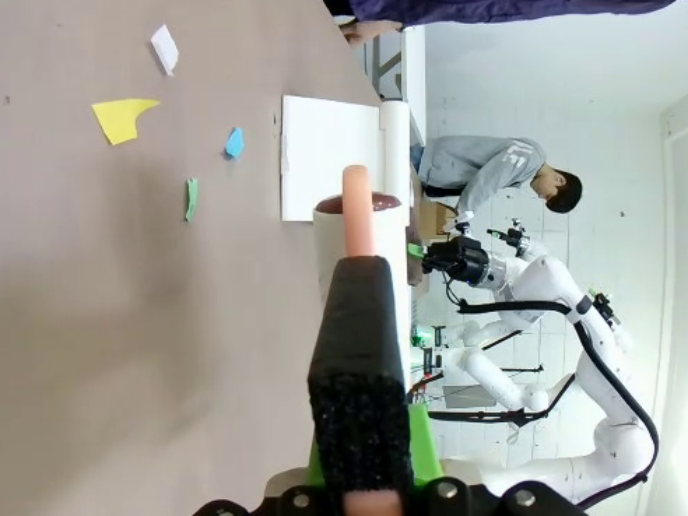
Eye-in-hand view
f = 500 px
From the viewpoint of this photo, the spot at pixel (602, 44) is 115.5 inches away.
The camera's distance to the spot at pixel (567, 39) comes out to 120.0 inches.
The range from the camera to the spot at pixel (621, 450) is 36.3 inches.
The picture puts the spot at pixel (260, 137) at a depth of 14.1 inches.
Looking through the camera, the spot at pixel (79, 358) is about 6.9 inches away.
